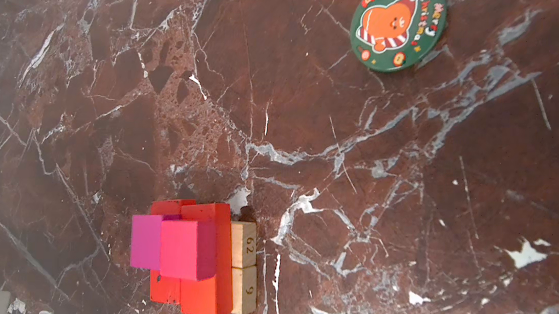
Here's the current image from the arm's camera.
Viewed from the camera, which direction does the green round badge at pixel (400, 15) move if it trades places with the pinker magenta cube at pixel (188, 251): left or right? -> left
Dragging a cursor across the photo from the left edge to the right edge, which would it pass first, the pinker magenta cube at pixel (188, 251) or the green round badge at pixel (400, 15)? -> the pinker magenta cube
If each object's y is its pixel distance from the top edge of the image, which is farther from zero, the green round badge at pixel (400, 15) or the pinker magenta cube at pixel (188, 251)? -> the pinker magenta cube
